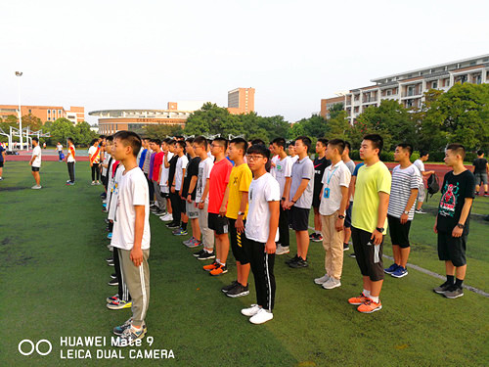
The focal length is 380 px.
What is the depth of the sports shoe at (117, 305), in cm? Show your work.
Edges: (106, 306), (131, 302)
Real size across the view ≈ 25.5 cm
Size in pixels = √((131 − 106)² + (306 − 302)²) = 25 px
Distance = focal length × real size / size in pixels = 380 × 25.5 / 25 = 387.6 cm
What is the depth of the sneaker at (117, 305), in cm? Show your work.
Edges: (106, 306), (131, 302)
Real size across the view ≈ 25.5 cm
Size in pixels = √((131 − 106)² + (306 − 302)²) = 25 px
Distance = focal length × real size / size in pixels = 380 × 25.5 / 25 = 387.6 cm
